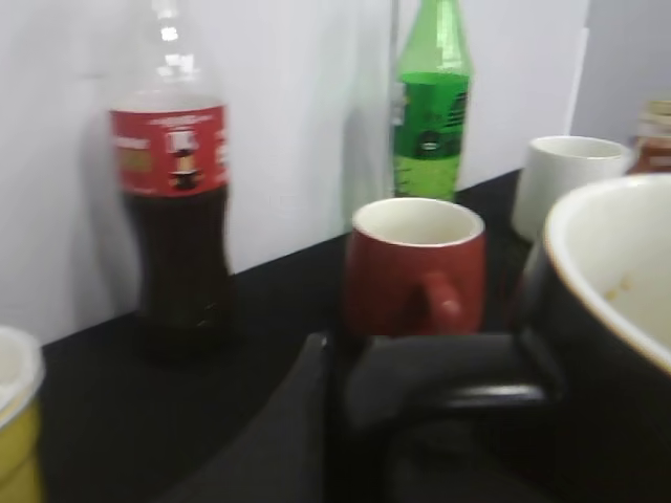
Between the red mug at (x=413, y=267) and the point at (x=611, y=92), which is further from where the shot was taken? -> the point at (x=611, y=92)
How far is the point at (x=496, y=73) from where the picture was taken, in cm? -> 61.2 cm
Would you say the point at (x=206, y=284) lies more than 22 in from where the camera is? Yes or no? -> no
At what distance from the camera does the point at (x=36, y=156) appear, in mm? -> 301 mm
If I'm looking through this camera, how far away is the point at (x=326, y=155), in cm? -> 46.4 cm
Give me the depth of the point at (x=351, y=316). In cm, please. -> 32.0 cm
